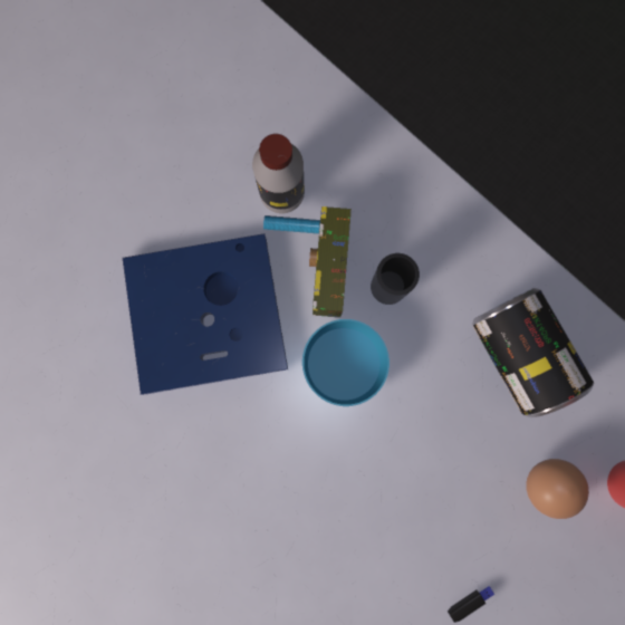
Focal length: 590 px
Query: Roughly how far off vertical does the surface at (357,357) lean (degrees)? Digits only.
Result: 90
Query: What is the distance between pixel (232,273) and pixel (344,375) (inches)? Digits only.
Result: 6
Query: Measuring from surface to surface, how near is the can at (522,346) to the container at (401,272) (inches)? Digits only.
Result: 3
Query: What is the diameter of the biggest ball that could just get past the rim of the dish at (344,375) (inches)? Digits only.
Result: 3
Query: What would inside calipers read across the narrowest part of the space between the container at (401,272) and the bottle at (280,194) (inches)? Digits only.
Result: 4
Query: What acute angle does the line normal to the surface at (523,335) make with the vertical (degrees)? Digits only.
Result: 17
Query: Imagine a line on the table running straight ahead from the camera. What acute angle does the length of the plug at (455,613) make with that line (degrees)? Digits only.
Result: 58
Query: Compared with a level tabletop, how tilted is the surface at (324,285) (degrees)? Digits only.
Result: 0
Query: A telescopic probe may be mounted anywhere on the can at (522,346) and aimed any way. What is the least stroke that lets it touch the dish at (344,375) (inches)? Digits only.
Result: 4
